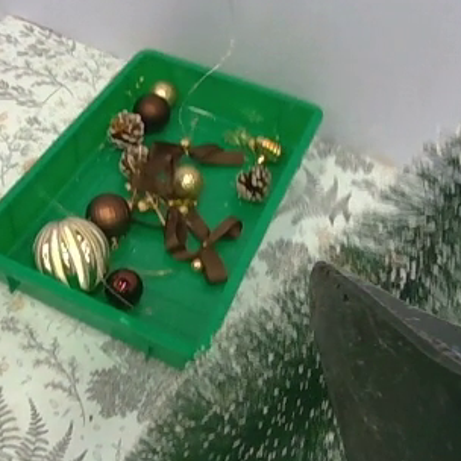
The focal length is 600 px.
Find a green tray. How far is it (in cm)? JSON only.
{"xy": [178, 317], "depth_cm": 57.7}
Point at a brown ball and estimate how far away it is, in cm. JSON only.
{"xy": [150, 106], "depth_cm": 72.4}
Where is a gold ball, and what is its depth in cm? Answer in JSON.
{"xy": [188, 181], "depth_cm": 64.9}
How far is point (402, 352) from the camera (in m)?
0.10
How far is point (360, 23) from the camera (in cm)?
63.6
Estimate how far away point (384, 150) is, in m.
0.73
